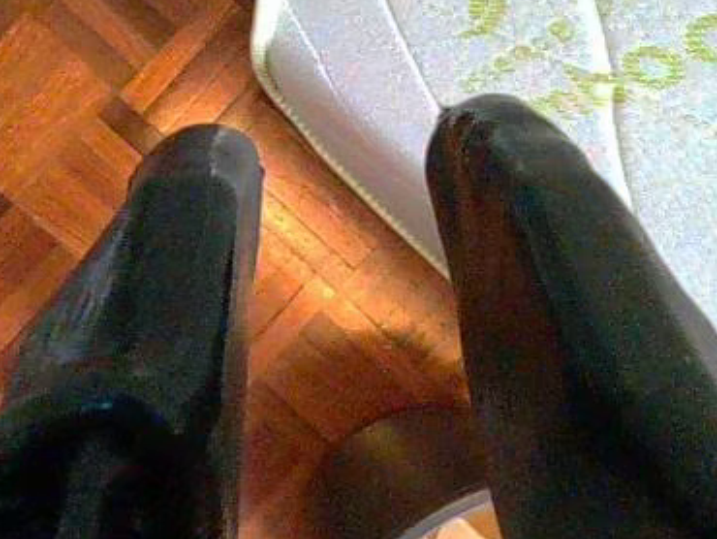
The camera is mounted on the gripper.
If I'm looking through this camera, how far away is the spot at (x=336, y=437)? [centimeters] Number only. 70.4
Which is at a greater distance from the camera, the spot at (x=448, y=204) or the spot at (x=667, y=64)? spot at (x=667, y=64)
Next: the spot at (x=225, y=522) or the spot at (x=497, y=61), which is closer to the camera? spot at (x=225, y=522)
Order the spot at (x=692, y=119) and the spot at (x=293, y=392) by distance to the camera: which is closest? spot at (x=692, y=119)
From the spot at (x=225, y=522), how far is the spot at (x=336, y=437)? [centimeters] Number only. 64.5
